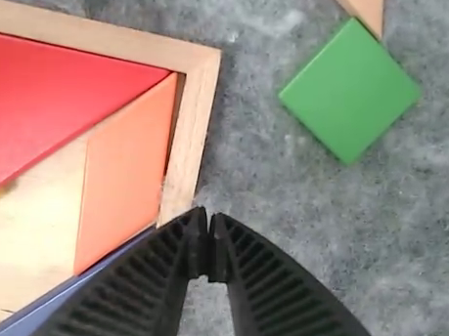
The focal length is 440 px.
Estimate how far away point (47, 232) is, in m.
0.156
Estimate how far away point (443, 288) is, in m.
0.169
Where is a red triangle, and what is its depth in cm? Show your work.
Location: (11, 99)
Endpoints: (16, 176), (45, 44)
Size in the image = √((45 − 16)² + (176 − 44)²) = 135 px
Actual size ≈ 4.3 cm
Depth = focal length × actual size / size in the image = 440 × 4.3 / 135 = 14.0 cm
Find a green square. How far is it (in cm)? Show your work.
Location: (352, 90)
Endpoints: (311, 131), (389, 53)
Size in the image = √((389 − 311)² + (131 − 53)²) = 110 px
Actual size ≈ 3.6 cm
Depth = focal length × actual size / size in the image = 440 × 3.6 / 110 = 14.4 cm
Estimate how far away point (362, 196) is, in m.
0.163
